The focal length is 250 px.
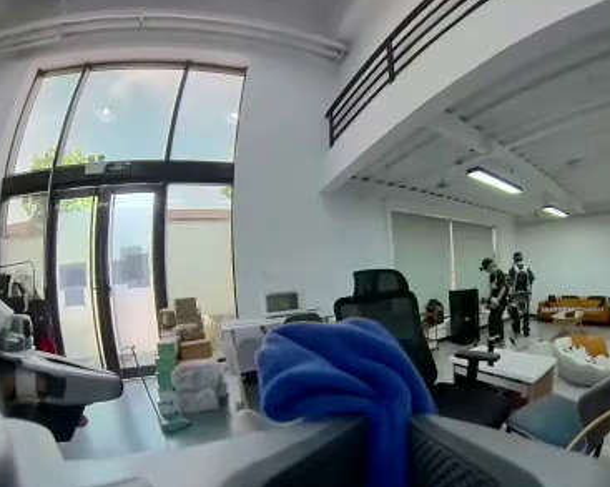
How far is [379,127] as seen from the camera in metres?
2.197

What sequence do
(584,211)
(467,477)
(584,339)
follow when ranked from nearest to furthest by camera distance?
1. (467,477)
2. (584,339)
3. (584,211)

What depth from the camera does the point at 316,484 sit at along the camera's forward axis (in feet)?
0.214

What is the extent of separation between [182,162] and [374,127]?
2556 millimetres

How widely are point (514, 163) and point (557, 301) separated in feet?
12.119

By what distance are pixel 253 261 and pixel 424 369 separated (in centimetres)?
262.2

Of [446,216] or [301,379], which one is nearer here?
[301,379]

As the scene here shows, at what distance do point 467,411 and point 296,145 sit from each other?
11.986 feet

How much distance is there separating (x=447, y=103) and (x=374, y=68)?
140.4cm

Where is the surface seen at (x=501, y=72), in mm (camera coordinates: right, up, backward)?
(1083, 1150, -1143)

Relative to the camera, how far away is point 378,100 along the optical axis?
2.268m

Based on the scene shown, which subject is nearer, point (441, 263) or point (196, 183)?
point (196, 183)

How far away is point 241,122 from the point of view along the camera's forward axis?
3512 mm

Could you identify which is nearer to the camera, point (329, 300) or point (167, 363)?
point (167, 363)

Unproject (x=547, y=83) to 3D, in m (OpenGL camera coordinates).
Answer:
(1.714, 1.405, -1.264)

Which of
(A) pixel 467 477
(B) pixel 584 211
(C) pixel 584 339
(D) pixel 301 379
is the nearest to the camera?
(A) pixel 467 477

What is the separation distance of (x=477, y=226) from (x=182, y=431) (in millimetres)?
5846

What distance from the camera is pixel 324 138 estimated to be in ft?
12.355

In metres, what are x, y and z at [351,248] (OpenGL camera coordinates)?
(0.663, -0.063, -3.665)

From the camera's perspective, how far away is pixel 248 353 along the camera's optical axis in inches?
97.36

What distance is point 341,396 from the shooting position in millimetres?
90

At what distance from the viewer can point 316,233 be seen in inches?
140.31

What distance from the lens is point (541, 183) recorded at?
8.851ft
